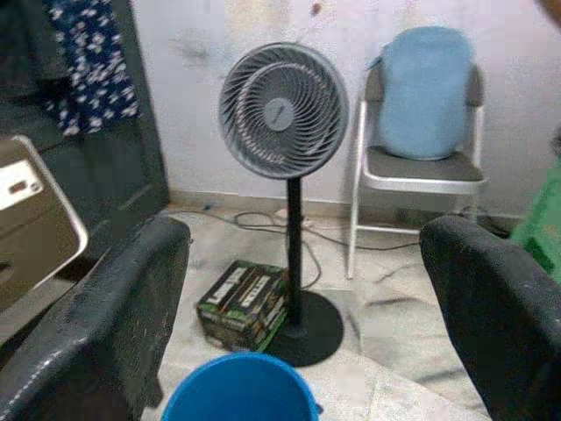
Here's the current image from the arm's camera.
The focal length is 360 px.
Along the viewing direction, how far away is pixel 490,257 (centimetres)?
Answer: 7.3
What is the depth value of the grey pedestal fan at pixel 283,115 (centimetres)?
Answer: 71.5
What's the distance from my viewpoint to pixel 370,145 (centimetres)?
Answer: 131.7
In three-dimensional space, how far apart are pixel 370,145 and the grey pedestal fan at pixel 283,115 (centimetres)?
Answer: 68.5
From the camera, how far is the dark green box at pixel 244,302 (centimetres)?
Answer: 101.7
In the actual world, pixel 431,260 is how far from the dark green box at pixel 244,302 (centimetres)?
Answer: 96.4
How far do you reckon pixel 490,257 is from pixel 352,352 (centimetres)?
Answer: 103.2
